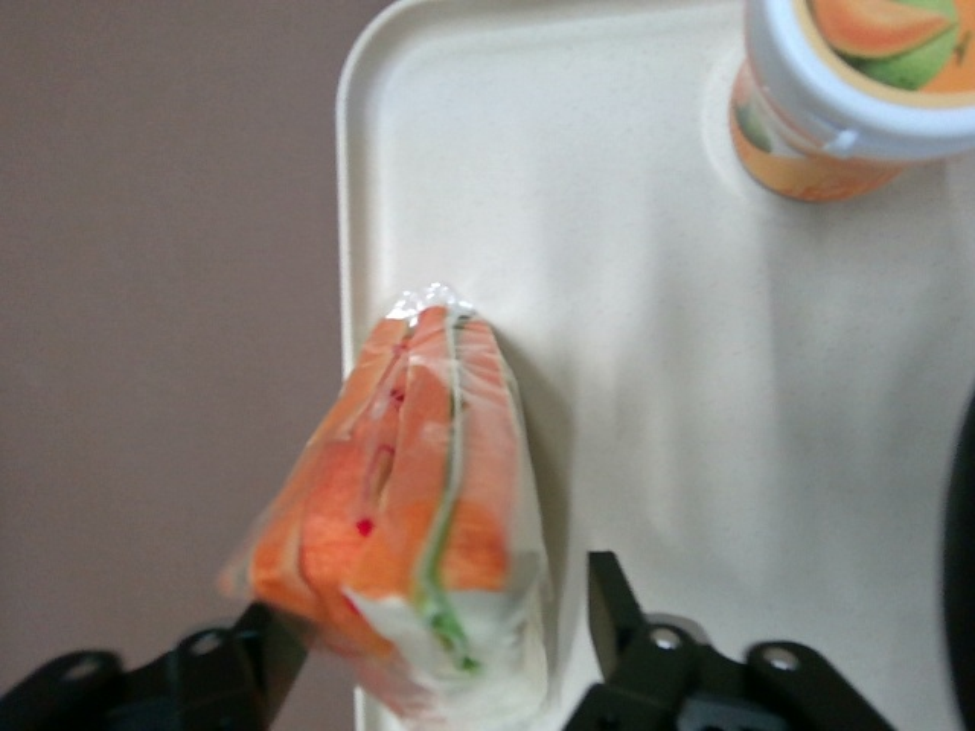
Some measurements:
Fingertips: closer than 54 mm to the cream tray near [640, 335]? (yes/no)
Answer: no
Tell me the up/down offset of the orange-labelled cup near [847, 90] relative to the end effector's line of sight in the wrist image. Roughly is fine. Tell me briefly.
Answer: 103 mm up.
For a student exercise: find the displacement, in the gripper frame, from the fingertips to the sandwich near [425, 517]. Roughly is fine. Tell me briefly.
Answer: Shift 3 mm left, 30 mm up and 39 mm back.
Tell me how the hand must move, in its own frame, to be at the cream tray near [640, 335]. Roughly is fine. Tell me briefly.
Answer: You'd move 55 mm right, 59 mm up and 34 mm forward.
